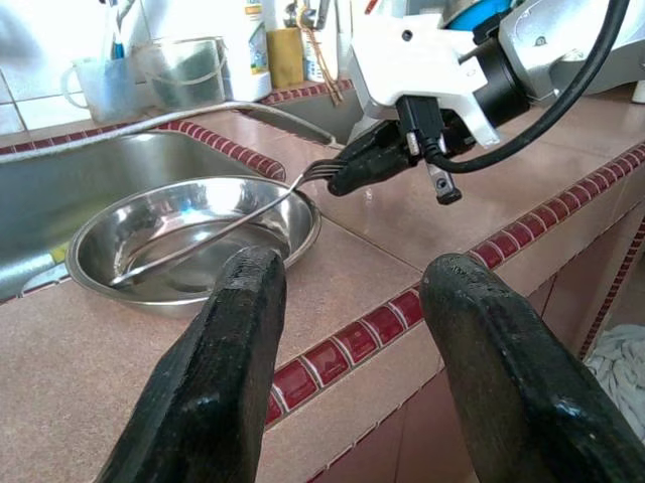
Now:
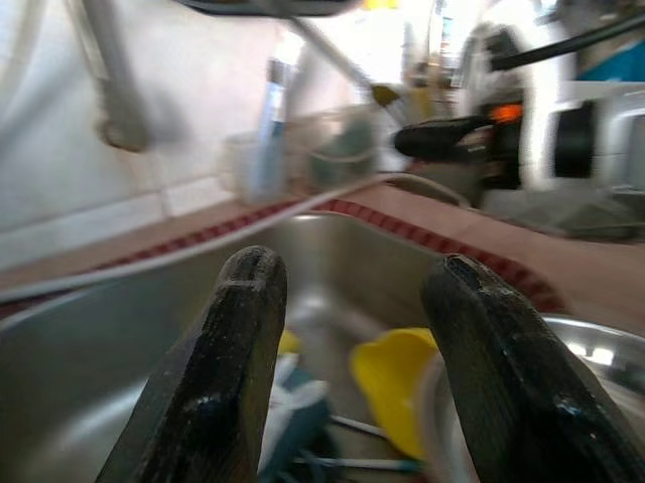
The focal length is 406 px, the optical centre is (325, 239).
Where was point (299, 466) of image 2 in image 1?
hidden
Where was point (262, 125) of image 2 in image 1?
[105, 47]
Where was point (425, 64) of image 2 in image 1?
[295, 5]
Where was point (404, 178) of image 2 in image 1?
[257, 108]
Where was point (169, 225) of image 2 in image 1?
[24, 135]
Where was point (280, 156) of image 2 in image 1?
[127, 78]
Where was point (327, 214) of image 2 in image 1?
[168, 132]
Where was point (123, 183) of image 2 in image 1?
out of view
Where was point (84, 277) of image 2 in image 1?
out of view
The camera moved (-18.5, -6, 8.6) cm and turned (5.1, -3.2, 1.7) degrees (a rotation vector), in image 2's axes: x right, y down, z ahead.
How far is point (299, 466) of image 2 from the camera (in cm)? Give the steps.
Match in image 1: hidden, so can't triangulate
Estimated depth ≈ 34.2 cm
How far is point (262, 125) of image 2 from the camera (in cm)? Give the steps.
Match in image 1: (105, 47)
Lens distortion: small
With the camera's turn undone = (105, 47) rotated by (-5.1, 3.2, -1.7) degrees = (136, 100)
Disparity in x = 136 - 262 = -126 px
Pixels from centre = 136 - 325 = -189 px
Depth = (focal length * move right - pixels from centre * move ahead) / disparity = (406 * (-18.5) - (-189) * 8.6) / (-126) = (-7511 - (-1625.4)) / (-126) = -5885.6 / (-126) = 46.7 cm
